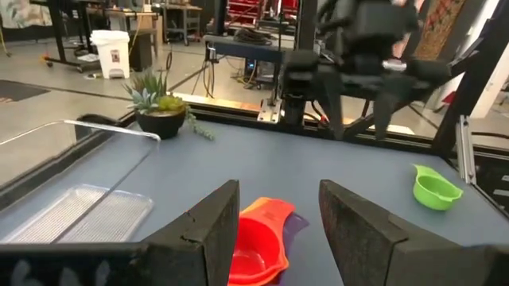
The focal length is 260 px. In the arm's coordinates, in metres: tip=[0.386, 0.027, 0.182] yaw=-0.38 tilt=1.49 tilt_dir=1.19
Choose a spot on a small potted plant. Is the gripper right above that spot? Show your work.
Small potted plant: at (163, 111)
Going straight down, the gripper lands: below the picture
Gap right in the picture ≈ -0.183 m
Gap up in the picture ≈ 0.388 m
Picture right, in the arm's axes = (cos(yaw), sin(yaw)) = (cos(-0.38), sin(-0.38)) = (0.929, -0.371)
Picture up, in the arm's axes = (-sin(yaw), cos(yaw)) = (0.371, 0.929)
Move = gap right * picture right + gap up * picture up = -0.183 * (0.929, -0.371) + 0.388 * (0.371, 0.929) = (-0.026, 0.428) m
New position = tip + move = (0.386, 0.027) + (-0.026, 0.428) = (0.360, 0.455) m
Length of the move = sqrt((-0.026)^2 + 0.428^2) = 0.429 m
Lined up (within 0.02 m)? 0.429 >= 0.02, so no
